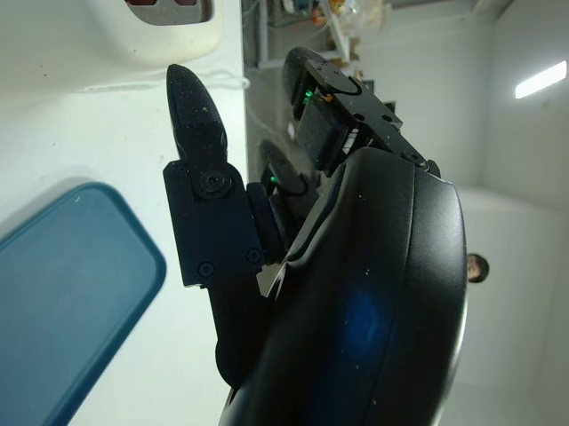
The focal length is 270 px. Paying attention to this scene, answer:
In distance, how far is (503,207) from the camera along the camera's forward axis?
2.513m

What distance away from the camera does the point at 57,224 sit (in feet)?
0.779

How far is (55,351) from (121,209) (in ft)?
0.485

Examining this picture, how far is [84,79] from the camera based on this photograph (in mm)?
148

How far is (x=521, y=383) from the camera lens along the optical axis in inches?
104.54

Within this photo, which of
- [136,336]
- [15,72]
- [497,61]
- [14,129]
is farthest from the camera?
[497,61]

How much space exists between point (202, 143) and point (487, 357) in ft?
12.495

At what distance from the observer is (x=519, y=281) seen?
2.551 meters

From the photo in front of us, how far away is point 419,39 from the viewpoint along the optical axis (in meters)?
3.090

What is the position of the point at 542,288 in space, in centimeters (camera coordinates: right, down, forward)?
(256.2, 77.3, 248.7)

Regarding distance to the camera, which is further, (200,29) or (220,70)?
(220,70)

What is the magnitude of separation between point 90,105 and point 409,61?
12.375ft

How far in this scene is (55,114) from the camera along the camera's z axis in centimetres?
23.6

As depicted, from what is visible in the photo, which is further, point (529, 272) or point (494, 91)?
point (494, 91)

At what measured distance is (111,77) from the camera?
14.9 centimetres

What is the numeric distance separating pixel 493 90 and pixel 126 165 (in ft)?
13.368

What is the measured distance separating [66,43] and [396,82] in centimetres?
376.0

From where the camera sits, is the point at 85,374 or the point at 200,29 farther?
the point at 85,374

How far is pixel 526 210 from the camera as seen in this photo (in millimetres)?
2451

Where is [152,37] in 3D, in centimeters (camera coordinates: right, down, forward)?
(-6.1, -8.5, 13.2)

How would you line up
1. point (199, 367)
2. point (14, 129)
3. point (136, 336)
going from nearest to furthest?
point (14, 129) < point (136, 336) < point (199, 367)

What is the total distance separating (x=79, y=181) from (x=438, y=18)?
4.054 meters

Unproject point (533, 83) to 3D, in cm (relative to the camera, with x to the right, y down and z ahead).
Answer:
(250.2, -120.7, 250.2)
